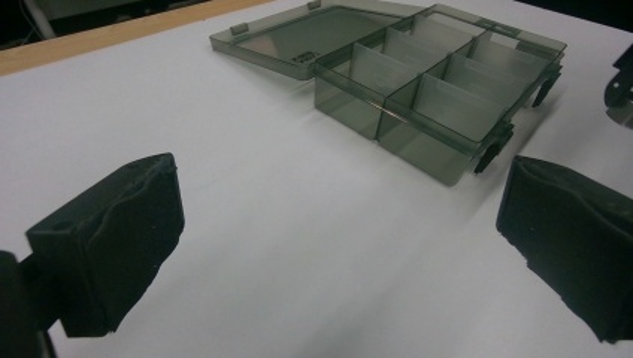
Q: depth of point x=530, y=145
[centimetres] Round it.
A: 25 centimetres.
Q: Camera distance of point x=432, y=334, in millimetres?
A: 149 millimetres.
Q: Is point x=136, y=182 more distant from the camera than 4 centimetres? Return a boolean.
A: True
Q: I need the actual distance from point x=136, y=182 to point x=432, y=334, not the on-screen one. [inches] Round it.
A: 6 inches.
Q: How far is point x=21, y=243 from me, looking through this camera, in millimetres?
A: 167 millimetres.
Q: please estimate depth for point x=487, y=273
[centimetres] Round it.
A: 17 centimetres.
